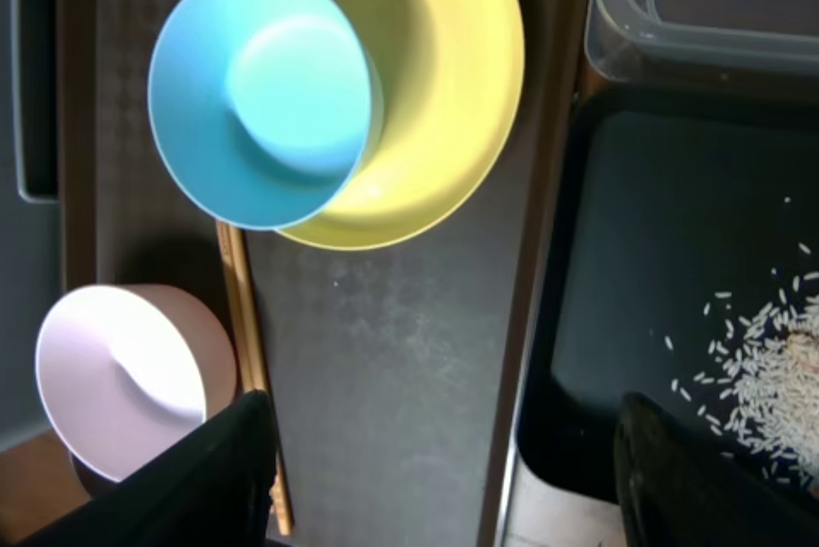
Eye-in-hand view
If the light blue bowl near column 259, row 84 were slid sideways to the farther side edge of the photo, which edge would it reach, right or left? right
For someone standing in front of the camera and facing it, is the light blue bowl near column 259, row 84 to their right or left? right
